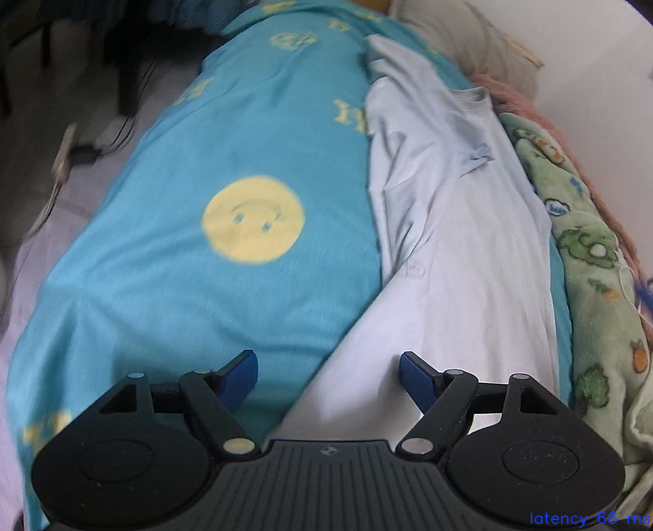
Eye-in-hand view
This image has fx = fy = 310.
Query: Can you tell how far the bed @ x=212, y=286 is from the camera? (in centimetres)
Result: The depth of the bed @ x=212, y=286 is 17.8 cm.
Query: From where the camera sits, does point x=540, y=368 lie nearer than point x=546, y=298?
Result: Yes
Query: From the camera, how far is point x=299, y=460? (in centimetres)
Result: Point x=299, y=460 is at a depth of 5.6 cm.
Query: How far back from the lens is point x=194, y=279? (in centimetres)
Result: Point x=194, y=279 is at a depth of 17.4 cm.
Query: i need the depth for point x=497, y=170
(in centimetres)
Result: The z-distance from the camera to point x=497, y=170 is 46.2 cm.
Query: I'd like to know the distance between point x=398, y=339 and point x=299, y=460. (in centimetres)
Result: The actual distance between point x=398, y=339 and point x=299, y=460 is close to 15.1 cm.
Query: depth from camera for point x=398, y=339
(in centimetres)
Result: Point x=398, y=339 appears at a camera distance of 19.8 cm.
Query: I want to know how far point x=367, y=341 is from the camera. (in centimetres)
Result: Point x=367, y=341 is at a depth of 19.0 cm.
